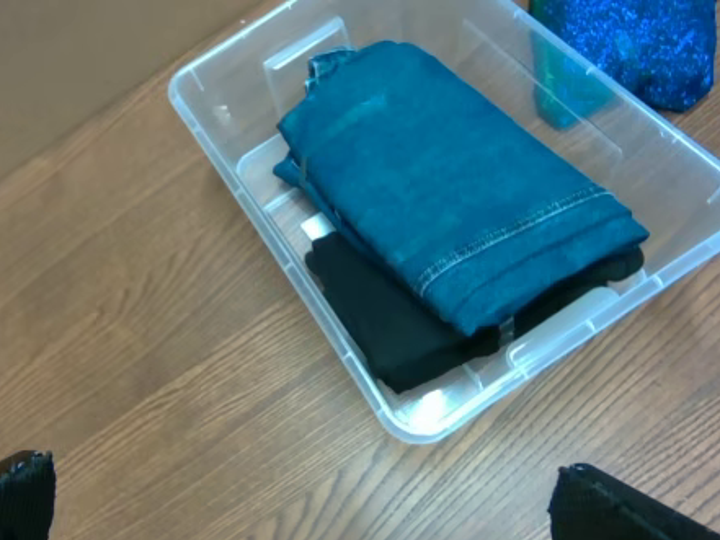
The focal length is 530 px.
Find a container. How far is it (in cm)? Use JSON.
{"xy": [234, 90], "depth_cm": 51.1}
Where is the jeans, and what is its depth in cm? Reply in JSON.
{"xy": [485, 221], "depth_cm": 39.8}
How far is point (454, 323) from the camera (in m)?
0.373
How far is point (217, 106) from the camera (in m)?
0.513
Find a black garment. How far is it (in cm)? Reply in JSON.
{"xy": [412, 345], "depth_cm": 40.6}
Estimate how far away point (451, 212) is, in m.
0.411
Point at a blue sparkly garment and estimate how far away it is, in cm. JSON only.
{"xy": [644, 39], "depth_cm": 48.8}
